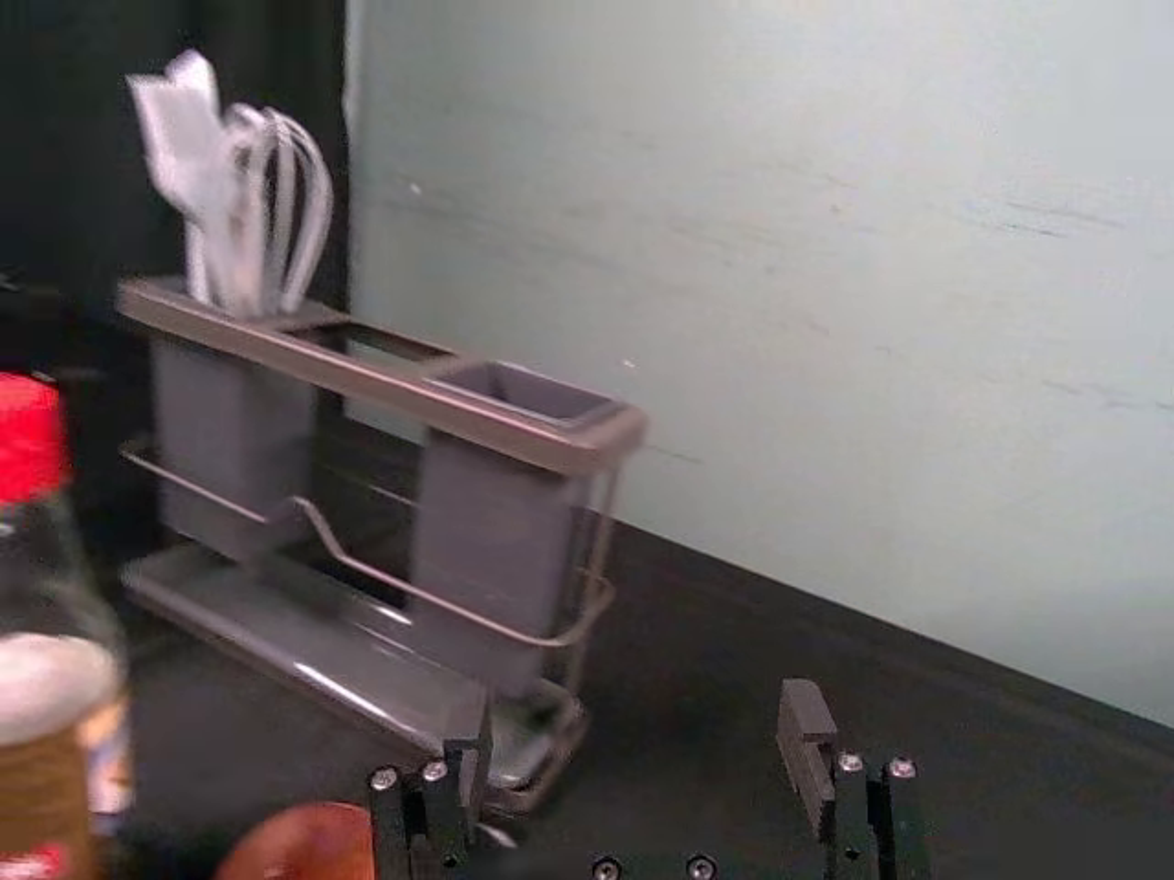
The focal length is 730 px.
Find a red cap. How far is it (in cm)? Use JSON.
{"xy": [30, 413], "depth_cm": 16.3}
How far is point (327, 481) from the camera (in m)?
0.545
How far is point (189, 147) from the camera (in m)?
0.293
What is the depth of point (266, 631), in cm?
35.2
